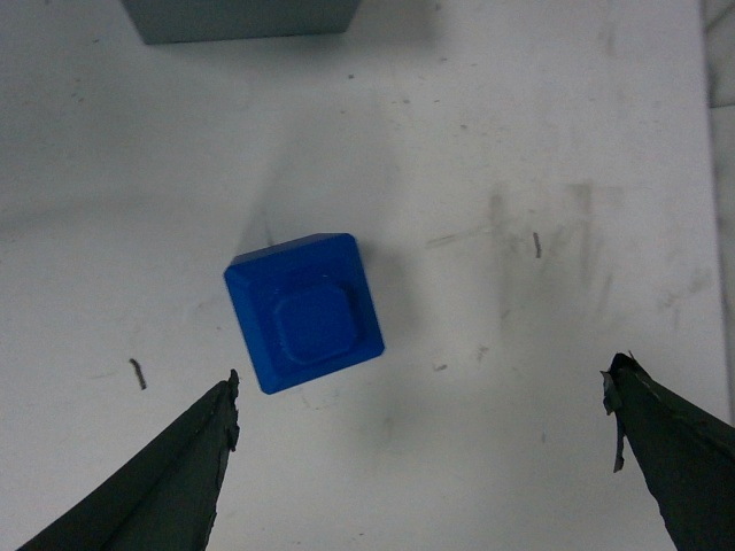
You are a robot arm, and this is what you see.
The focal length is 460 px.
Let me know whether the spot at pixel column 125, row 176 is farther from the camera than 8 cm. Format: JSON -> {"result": true}
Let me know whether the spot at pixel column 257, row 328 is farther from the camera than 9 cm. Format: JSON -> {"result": true}
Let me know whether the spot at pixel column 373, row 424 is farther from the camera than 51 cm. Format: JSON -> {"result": false}
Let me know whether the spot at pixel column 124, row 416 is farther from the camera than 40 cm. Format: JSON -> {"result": false}
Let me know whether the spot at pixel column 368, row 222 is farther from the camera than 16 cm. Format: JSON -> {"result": true}
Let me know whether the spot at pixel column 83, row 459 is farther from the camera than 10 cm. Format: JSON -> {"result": true}
